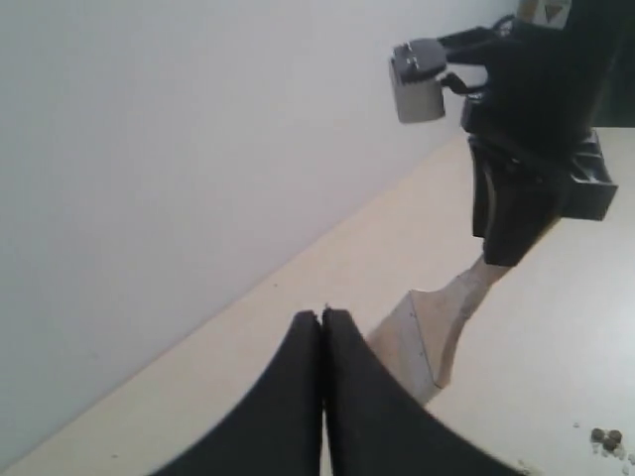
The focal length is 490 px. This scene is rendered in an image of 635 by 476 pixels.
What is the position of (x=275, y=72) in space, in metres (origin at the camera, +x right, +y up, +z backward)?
(-0.045, 0.160, -0.546)

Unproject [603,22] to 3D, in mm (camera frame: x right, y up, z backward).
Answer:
(121, 81, -207)

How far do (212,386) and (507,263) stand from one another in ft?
1.007

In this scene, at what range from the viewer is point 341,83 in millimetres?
635

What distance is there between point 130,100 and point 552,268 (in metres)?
0.445

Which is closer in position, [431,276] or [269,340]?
[269,340]

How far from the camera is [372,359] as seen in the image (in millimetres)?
91

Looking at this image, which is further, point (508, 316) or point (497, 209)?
point (508, 316)

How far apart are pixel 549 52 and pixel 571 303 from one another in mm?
317

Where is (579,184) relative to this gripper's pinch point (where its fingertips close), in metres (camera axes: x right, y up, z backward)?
(0.124, 0.047, -0.115)

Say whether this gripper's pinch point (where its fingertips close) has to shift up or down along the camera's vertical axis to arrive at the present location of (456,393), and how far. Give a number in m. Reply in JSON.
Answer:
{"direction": "down", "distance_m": 0.109}

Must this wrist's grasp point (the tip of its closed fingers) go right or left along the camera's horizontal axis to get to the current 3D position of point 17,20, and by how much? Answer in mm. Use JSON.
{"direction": "left", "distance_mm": 211}

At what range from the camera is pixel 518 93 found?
0.230 metres

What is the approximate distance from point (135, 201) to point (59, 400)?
185 millimetres

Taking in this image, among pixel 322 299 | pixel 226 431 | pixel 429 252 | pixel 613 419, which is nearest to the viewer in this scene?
pixel 226 431

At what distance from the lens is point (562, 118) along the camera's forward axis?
0.744 feet

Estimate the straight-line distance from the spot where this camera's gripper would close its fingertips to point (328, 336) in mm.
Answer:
21

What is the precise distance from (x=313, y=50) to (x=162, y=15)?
20.2 centimetres

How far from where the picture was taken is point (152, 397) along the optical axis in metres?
0.455

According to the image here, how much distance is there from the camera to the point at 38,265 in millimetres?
397

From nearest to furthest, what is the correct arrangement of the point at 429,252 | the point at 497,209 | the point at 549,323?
1. the point at 497,209
2. the point at 549,323
3. the point at 429,252

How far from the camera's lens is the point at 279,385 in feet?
0.272

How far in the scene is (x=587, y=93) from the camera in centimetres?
22.0

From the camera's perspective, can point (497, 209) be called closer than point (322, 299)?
Yes

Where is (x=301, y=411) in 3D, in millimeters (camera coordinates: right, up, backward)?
(-2, -30, -75)

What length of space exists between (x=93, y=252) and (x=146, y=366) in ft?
0.453

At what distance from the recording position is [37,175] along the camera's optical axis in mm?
383
